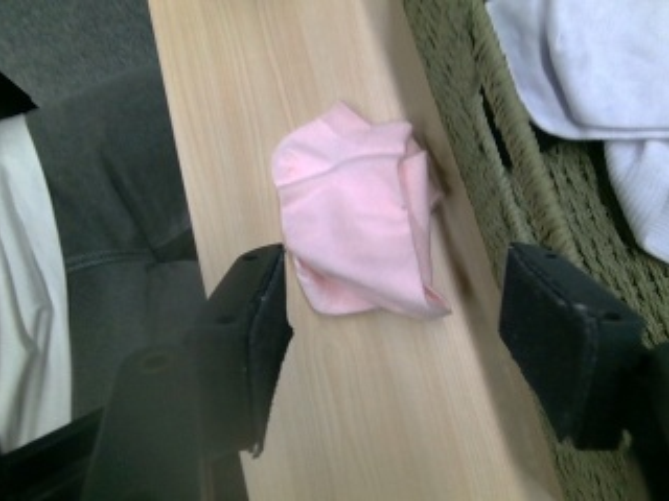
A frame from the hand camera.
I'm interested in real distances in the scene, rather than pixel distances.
- the point at x=448, y=368–the point at x=314, y=266 distance: 10cm
- the point at x=214, y=63 vs the pink sock at x=362, y=224 nearer: the pink sock at x=362, y=224
- the point at x=201, y=253 camera depth: 32cm
